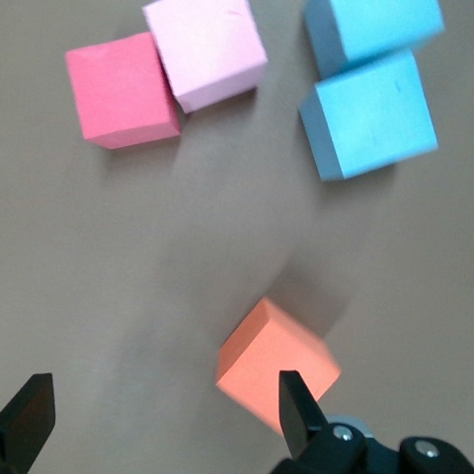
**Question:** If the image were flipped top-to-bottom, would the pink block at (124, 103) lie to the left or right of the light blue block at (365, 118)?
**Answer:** Left

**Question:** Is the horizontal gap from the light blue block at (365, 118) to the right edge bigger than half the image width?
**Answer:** No

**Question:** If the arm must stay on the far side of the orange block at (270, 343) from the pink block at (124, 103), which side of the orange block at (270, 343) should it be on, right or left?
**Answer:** Right

